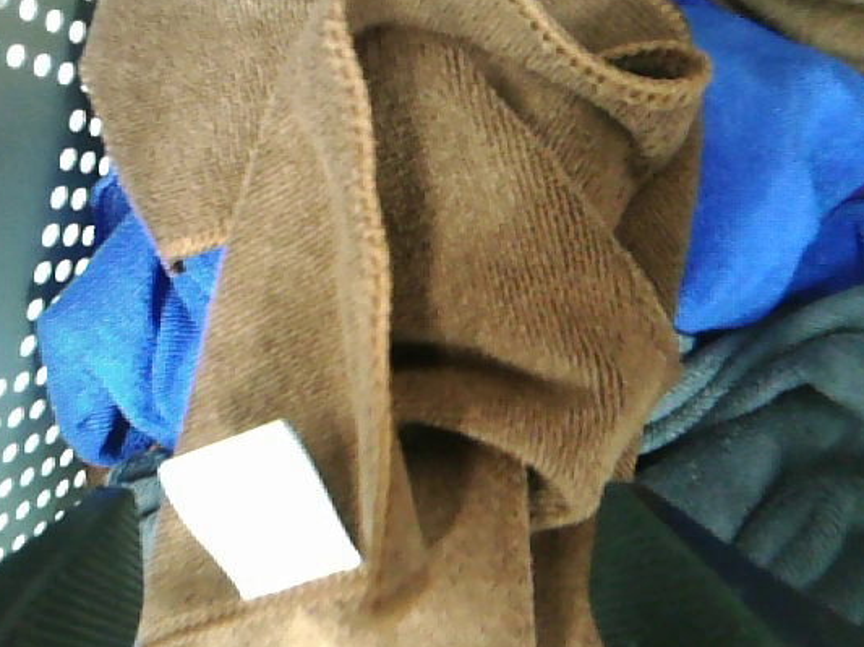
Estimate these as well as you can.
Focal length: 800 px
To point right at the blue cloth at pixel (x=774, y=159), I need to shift 3.7 inches to the right and 1.7 inches up.
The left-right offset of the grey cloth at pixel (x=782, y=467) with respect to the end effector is 4.0 inches to the right.
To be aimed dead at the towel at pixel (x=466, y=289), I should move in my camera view up.
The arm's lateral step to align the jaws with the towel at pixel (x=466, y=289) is 0.8 inches to the right.
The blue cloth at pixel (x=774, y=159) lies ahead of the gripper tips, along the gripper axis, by 3.3 inches.
